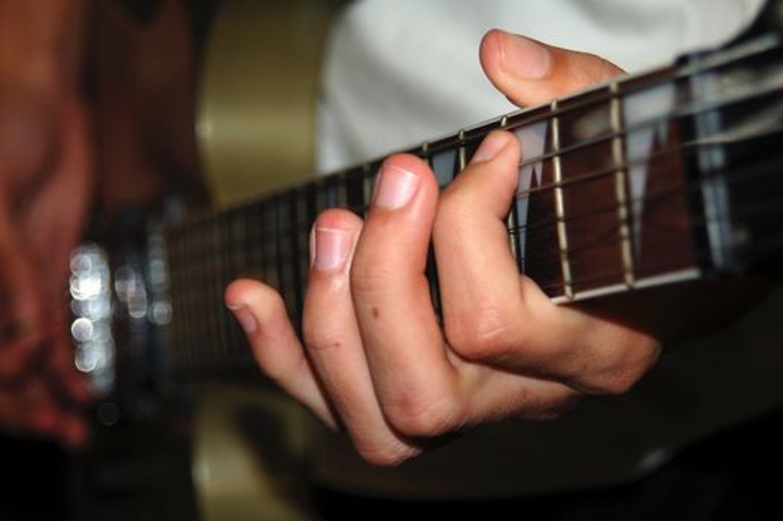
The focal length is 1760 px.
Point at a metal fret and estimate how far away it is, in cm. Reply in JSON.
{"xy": [621, 188], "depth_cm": 37.0}
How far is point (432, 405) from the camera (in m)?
0.42
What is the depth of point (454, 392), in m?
0.42
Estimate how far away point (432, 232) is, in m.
0.41
